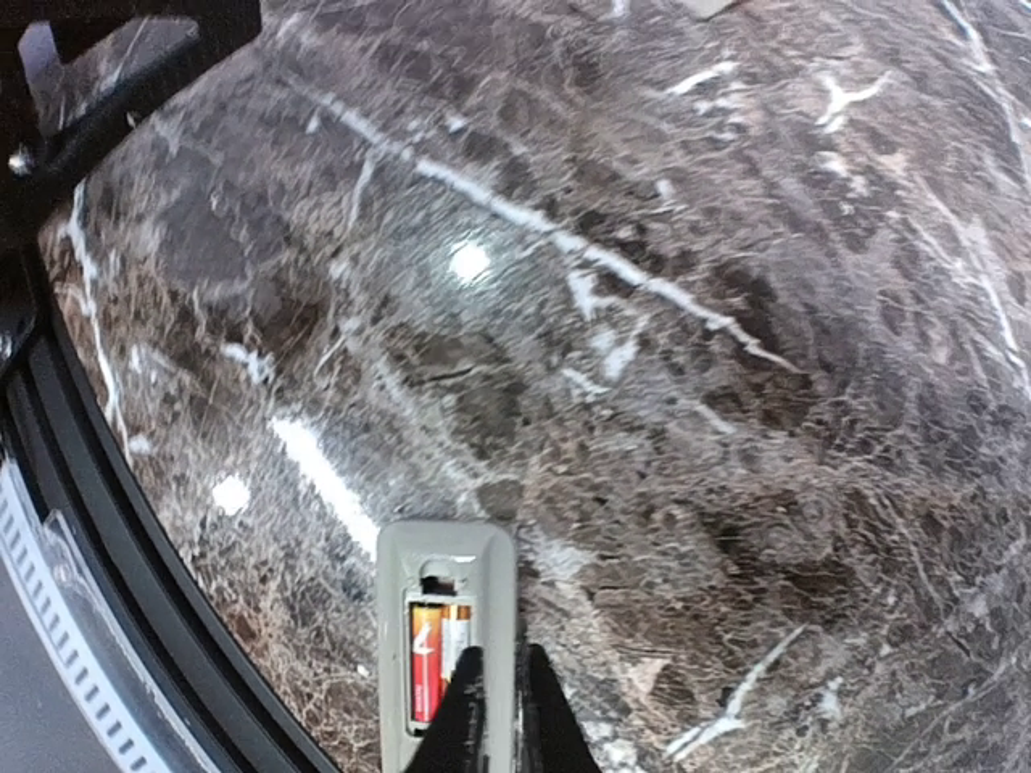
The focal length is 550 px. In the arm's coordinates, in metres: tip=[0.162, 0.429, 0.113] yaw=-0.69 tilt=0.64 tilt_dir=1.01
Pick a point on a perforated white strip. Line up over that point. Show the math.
Perforated white strip: at (105, 712)
Where the gripper would land: (531, 584)
Gap right in the image ≈ -0.216 m
Gap up in the image ≈ -0.090 m
Image right, in the arm's axes = (cos(yaw), sin(yaw)) = (cos(-0.69), sin(-0.69)) = (0.771, -0.637)
Image up, in the arm's axes = (-sin(yaw), cos(yaw)) = (0.637, 0.771)
Move = gap right × image right + gap up × image up = -0.216 × (0.771, -0.637) + (-0.090) × (0.637, 0.771) = (-0.224, 0.068) m
Target = tip + move = (0.162, 0.429) + (-0.224, 0.068) = (-0.062, 0.497) m
Length of the move = √((-0.224)² + 0.068²) = 0.234 m
Already lined up (within 0.02 m)? 0.234 ≥ 0.02, so no
